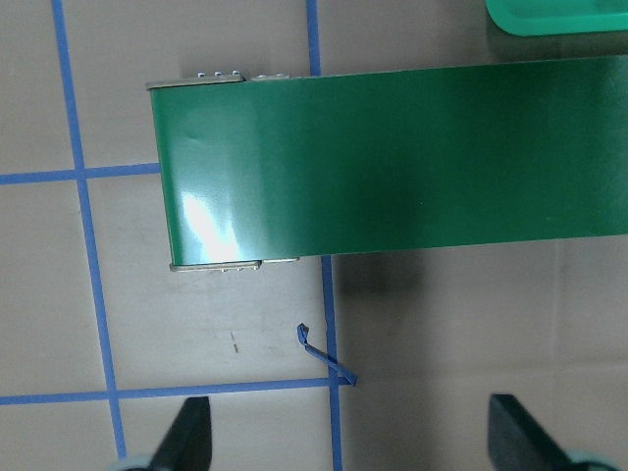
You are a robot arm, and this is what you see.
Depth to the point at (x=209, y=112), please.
37.7 cm
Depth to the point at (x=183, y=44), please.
43.6 cm
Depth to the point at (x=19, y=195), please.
45.9 cm
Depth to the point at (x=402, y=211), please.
38.9 cm
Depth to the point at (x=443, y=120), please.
37.7 cm
